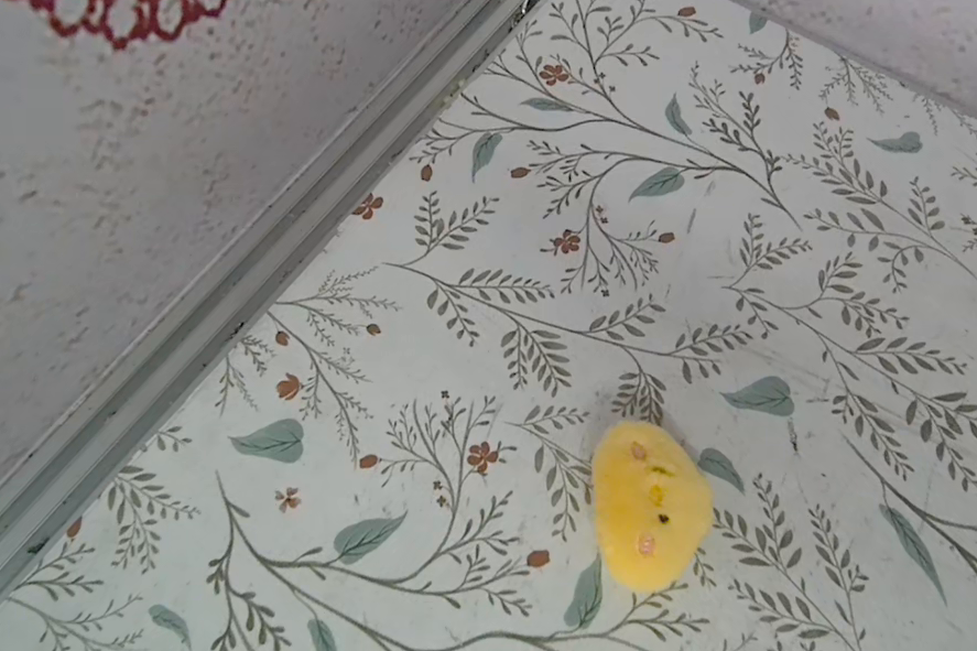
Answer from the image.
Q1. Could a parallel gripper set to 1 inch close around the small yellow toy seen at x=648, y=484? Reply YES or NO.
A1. NO.

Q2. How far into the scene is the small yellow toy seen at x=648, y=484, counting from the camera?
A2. 295 millimetres.

